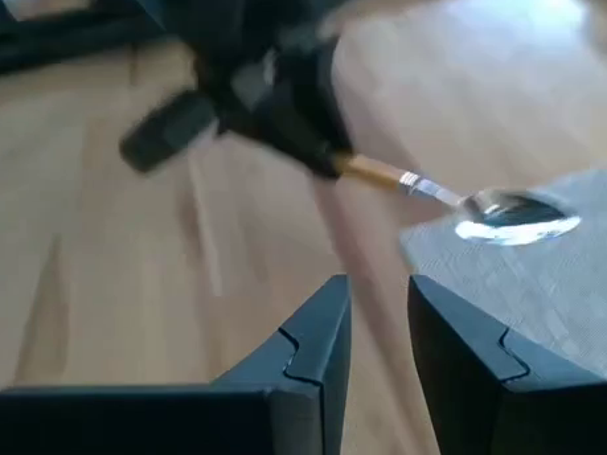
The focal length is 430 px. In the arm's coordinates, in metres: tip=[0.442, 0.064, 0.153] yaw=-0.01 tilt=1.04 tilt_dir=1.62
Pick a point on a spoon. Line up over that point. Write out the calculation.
Spoon: at (515, 217)
Where the gripper would land: (395, 434)
Gap right in the image ≈ 0.097 m
Gap up in the image ≈ 0.141 m
Image right, in the arm's axes = (cos(yaw), sin(yaw)) = (cos(-0.01), sin(-0.01)) = (1.000, -0.010)
Image up, in the arm's axes = (-sin(yaw), cos(yaw)) = (0.010, 1.000)
Move = gap right × image right + gap up × image up = 0.097 × (1.000, -0.010) + 0.141 × (0.010, 1.000) = (0.098, 0.140) m
Target = tip + move = (0.442, 0.064) + (0.098, 0.140) = (0.540, 0.204) m
Distance to move = √(0.098² + 0.140²) = 0.171 m
Lined up before the move (within 0.02 m)? 0.171 ≥ 0.02, so no
